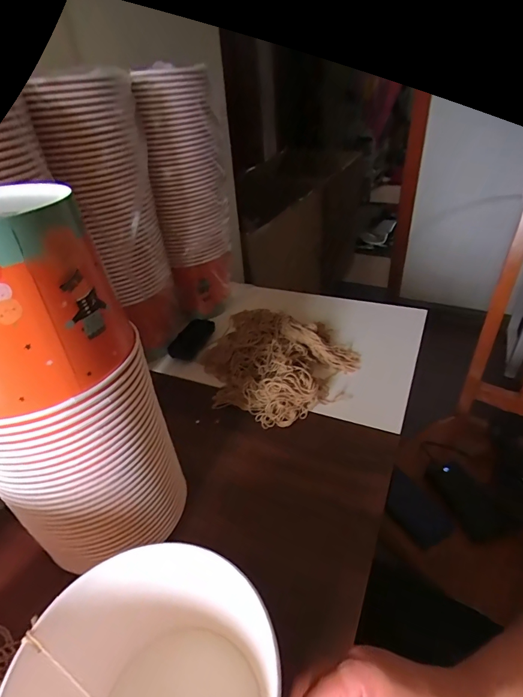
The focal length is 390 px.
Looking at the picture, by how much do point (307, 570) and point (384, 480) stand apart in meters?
0.14

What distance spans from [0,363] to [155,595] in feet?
0.71

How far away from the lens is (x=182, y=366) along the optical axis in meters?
0.70

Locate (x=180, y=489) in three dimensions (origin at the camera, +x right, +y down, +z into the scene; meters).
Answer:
(-0.098, 0.170, 0.469)

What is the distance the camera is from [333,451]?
53.6 cm

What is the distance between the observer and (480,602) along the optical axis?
2.124ft

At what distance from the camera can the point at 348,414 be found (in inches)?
22.76

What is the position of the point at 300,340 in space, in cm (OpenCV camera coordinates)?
(6.7, -1.4, 66.6)

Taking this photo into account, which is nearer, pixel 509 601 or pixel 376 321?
pixel 509 601

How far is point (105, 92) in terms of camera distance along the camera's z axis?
0.47 m

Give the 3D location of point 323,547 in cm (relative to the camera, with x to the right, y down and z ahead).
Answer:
(7.0, 22.3, 43.5)

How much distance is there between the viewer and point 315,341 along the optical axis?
26.05 inches

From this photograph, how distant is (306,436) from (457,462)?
488 millimetres

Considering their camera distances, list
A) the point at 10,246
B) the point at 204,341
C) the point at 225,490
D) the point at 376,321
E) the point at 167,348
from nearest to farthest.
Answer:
the point at 10,246 < the point at 225,490 < the point at 167,348 < the point at 204,341 < the point at 376,321

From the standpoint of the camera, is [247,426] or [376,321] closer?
[247,426]

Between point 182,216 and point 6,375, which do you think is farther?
point 182,216

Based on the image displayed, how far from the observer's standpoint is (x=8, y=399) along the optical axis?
0.28m

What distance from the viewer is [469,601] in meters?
0.65

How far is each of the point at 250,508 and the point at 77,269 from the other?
34.3 centimetres

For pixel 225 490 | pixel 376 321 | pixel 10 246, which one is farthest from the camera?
pixel 376 321

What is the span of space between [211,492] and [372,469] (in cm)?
21.2

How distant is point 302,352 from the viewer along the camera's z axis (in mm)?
648

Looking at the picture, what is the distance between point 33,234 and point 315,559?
412mm
